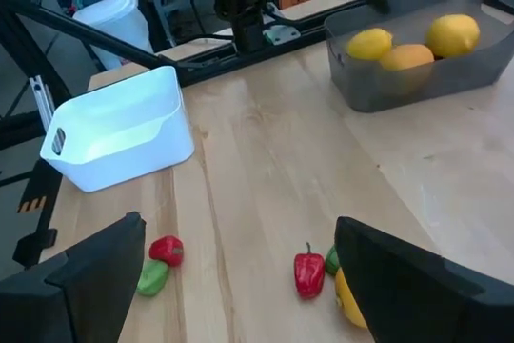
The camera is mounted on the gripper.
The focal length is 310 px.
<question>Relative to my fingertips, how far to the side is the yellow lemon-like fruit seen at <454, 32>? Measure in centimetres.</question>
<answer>27.2 centimeters right</answer>
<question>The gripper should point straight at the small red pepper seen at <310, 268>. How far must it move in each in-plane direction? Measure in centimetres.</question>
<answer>7.0 centimeters right and 11.3 centimeters down</answer>
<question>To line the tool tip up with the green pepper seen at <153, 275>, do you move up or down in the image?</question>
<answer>Down</answer>
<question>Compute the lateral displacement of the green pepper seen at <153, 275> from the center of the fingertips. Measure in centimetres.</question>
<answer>7.3 centimeters left</answer>
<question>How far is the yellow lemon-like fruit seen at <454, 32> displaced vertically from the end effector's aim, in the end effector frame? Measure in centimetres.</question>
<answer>8.5 centimeters up</answer>
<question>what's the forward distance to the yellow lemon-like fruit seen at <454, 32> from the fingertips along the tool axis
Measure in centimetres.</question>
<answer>30.4 centimeters</answer>
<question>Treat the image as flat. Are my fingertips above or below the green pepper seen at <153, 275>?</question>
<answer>Above</answer>
